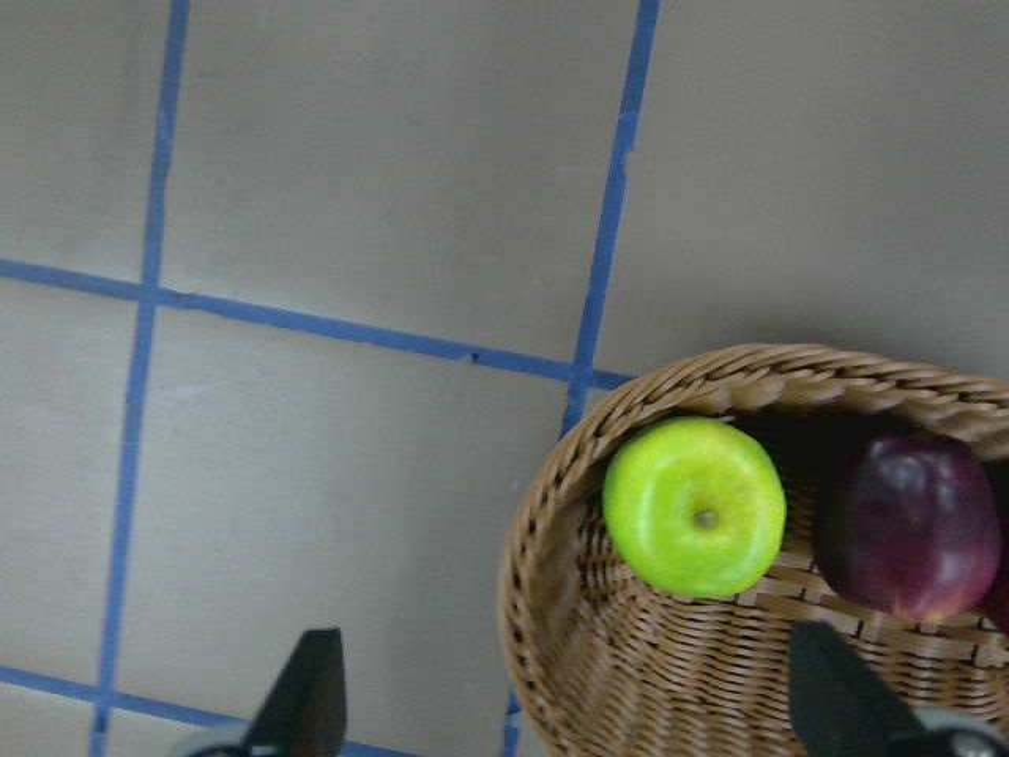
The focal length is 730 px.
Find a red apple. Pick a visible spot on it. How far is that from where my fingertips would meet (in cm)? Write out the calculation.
Where the fingertips would meet: pixel (561, 642), depth: about 16.0 cm
Red apple: pixel (905, 524), depth: about 31.2 cm
Ahead = object depth - fingertip depth = 31.2 - 16.0 = 15.2 cm
Right of the fingertips: about 15.8 cm
Down from the fingertips: about 0.5 cm
Total distance = sqrt(ahead^2 + right^2 + down^2) = sqrt(15.2^2 + 15.8^2 + 0.5^2) = 21.9 cm
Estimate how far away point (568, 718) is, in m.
0.349
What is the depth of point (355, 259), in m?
0.389
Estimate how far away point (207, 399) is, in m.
0.404
